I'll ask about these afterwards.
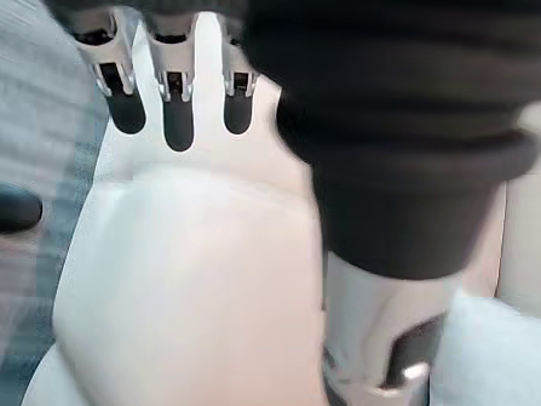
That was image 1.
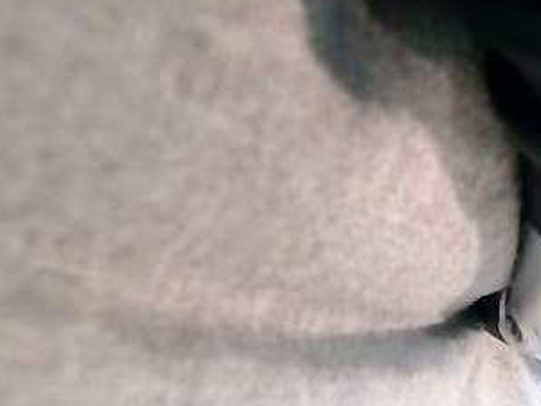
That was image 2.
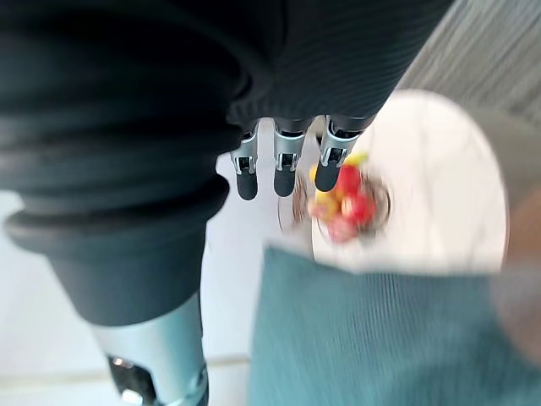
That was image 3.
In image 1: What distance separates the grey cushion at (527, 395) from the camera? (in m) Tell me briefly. Looks like 0.380 m.
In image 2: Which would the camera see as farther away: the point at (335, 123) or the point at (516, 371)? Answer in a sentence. The more distant is the point at (516, 371).
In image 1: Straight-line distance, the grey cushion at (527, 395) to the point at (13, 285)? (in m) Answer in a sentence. They're about 0.646 m apart.
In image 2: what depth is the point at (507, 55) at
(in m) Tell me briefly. Roughly 0.058 m from the viewpoint.
